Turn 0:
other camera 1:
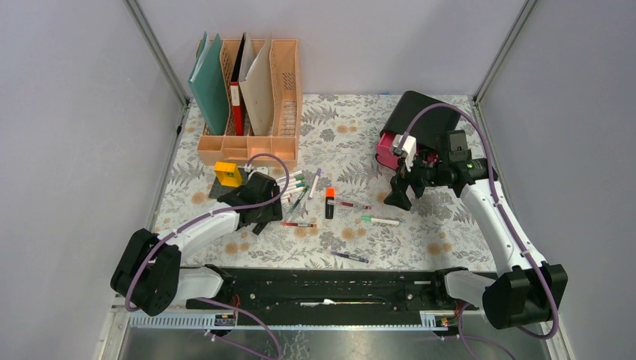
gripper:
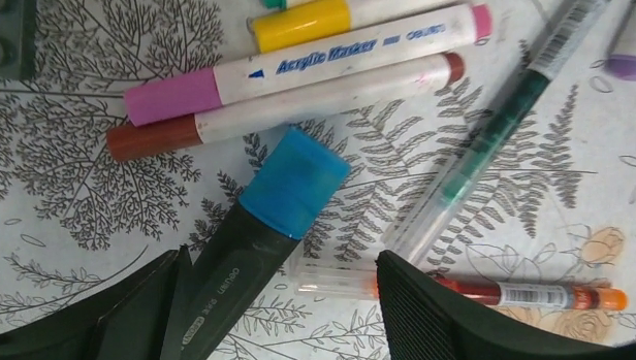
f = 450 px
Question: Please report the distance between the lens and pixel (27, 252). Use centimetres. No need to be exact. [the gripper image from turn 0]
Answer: It's roughly 16 centimeters from the lens.

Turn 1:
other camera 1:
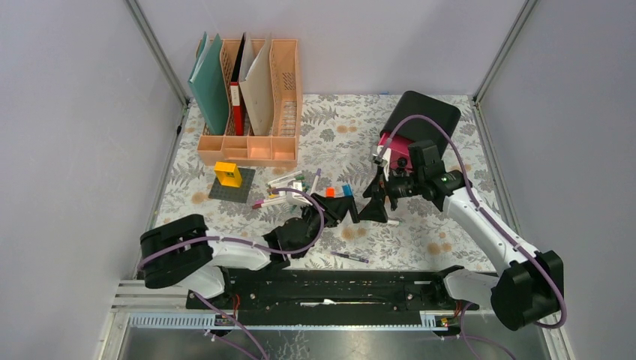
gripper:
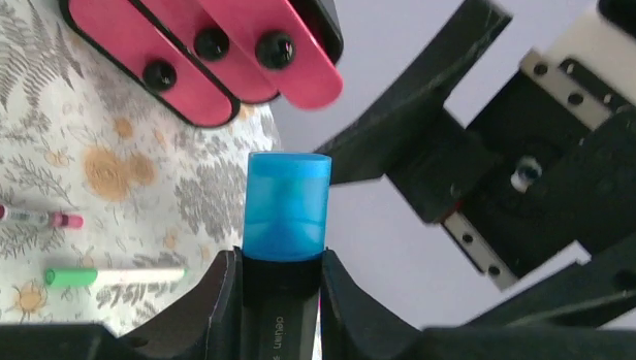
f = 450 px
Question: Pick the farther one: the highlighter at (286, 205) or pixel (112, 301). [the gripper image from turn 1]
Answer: Pixel (112, 301) is deeper.

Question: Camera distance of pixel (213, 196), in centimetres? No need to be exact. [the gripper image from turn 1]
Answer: Approximately 46 centimeters.

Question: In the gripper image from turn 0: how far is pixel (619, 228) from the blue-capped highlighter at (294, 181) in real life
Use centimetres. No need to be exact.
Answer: About 14 centimeters, straight-line.

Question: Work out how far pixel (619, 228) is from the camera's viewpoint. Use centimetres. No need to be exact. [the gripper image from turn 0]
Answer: Roughly 19 centimeters from the viewpoint.

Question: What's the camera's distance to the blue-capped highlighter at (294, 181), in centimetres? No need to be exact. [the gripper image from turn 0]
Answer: About 15 centimeters from the camera.

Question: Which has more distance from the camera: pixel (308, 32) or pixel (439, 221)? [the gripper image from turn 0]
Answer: Pixel (439, 221) sits farther back.

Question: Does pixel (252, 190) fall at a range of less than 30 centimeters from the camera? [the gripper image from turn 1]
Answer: yes

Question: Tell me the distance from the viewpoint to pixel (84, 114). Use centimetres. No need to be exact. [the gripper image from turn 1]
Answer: 34 centimeters.

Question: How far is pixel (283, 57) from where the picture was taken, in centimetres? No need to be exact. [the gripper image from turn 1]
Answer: 32 centimeters, roughly.

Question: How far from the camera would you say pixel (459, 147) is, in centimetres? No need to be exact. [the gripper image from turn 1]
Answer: Roughly 22 centimeters from the viewpoint.

